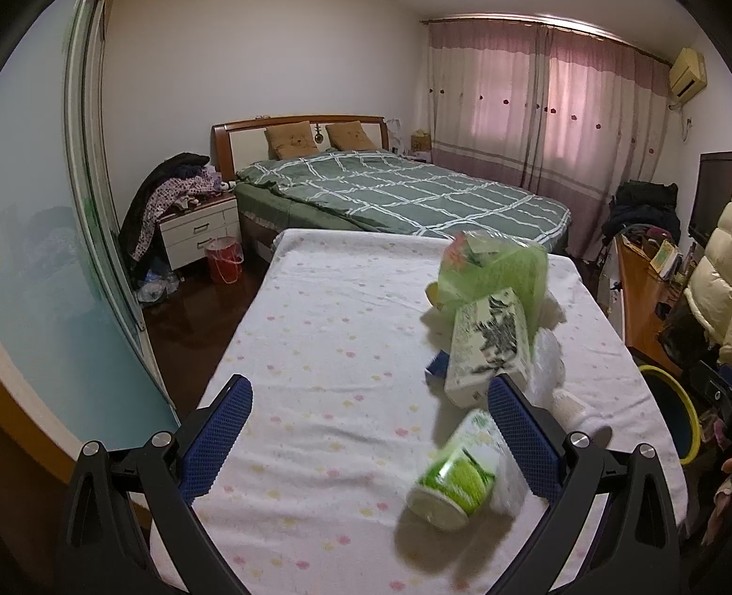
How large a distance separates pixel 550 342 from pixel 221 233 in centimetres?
205.8

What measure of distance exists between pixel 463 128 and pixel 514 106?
0.720 m

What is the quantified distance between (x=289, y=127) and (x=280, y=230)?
1.190 m

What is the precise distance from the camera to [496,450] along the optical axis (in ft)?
0.586

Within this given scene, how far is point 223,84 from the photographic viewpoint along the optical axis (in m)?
1.621

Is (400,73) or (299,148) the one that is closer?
(299,148)

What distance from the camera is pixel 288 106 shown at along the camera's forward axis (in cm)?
211.1

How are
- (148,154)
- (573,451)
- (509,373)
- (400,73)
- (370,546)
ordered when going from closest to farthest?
1. (573,451)
2. (370,546)
3. (509,373)
4. (148,154)
5. (400,73)

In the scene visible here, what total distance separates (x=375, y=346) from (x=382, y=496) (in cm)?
17.9

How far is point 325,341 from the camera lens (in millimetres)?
345

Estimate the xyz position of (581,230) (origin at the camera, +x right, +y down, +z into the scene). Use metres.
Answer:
(2.189, -0.680, 2.275)

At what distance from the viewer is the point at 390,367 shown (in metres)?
0.316

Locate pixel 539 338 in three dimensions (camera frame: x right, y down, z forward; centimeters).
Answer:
(13.9, 3.3, 20.1)

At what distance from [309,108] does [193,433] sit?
2.891 meters

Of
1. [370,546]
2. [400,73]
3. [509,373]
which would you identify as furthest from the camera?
[400,73]

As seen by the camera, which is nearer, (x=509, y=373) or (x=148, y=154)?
(x=509, y=373)

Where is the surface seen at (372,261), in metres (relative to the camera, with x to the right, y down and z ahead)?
(0.012, -0.063, 0.509)

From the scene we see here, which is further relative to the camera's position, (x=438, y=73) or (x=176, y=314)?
(x=438, y=73)

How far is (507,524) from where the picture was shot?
0.537 feet

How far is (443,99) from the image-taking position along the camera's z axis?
2.846m

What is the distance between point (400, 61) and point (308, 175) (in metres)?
2.233

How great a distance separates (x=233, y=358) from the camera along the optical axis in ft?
1.018

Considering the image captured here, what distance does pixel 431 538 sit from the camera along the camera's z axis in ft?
0.532
